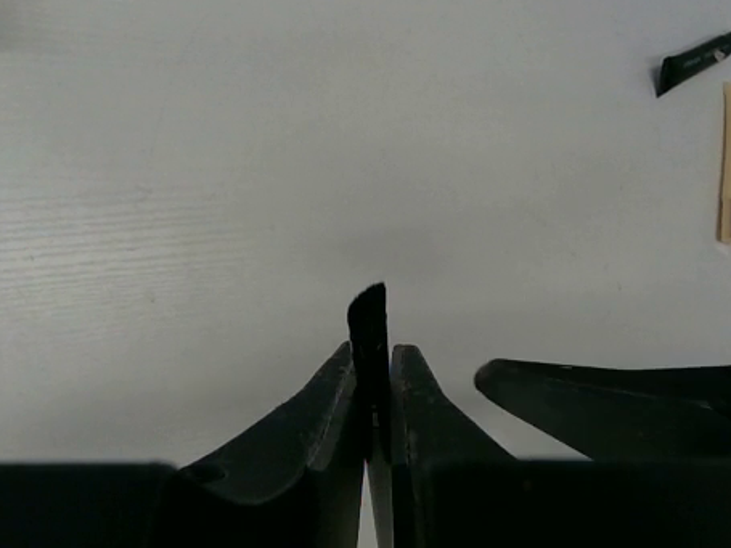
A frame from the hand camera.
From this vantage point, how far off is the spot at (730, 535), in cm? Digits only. 3.0
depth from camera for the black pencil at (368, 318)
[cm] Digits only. 13.0
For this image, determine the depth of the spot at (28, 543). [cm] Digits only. 3.2
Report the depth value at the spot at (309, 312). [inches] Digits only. 13.1
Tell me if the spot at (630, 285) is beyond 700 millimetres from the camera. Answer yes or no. No.
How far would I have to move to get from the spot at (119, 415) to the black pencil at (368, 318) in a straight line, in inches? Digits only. 8.3
